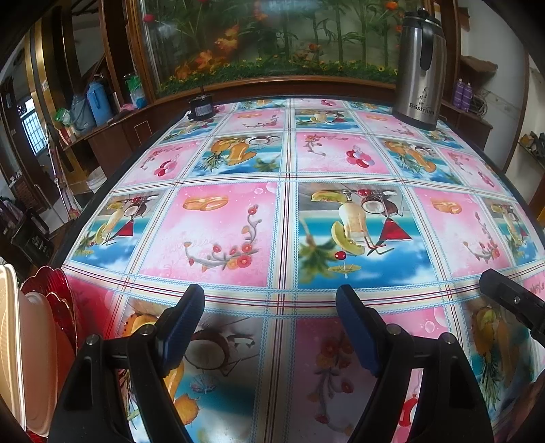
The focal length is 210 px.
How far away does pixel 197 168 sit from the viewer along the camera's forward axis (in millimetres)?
277

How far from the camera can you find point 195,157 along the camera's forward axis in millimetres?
302

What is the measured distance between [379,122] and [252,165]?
0.311 metres

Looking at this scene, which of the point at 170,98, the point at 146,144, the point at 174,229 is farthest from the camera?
the point at 170,98

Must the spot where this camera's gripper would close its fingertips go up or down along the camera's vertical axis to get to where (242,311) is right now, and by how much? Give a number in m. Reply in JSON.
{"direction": "down", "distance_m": 0.022}

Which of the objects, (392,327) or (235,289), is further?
(235,289)

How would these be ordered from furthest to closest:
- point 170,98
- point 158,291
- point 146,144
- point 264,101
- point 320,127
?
point 170,98 > point 264,101 > point 146,144 > point 320,127 > point 158,291

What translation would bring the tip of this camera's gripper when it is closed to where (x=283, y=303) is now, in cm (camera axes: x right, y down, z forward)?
(1.0, 1.6, 1.1)

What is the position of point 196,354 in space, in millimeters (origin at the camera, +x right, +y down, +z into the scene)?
(-50, 84, 119)

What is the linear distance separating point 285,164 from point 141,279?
0.213m

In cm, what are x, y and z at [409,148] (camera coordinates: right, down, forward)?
(24.2, -14.4, 28.5)

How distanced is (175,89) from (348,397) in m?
1.493

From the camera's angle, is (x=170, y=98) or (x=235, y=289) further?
(x=170, y=98)

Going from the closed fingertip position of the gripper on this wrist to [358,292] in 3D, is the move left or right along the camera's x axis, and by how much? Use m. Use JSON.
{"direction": "right", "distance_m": 0.065}

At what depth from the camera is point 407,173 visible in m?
0.232

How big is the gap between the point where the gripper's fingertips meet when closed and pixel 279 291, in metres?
0.021

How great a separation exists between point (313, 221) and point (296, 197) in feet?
0.122

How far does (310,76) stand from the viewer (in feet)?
3.042

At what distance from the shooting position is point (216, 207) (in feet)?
0.709

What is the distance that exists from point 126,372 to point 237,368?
3.65 inches

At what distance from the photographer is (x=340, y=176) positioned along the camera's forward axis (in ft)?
0.768

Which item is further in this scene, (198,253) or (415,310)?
(198,253)

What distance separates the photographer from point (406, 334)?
6.4cm

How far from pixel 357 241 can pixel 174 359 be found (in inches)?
6.30

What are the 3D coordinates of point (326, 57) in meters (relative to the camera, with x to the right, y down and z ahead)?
(0.323, -0.995, 0.867)

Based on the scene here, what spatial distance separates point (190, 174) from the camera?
10.51 inches

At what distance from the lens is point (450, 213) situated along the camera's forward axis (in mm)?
180
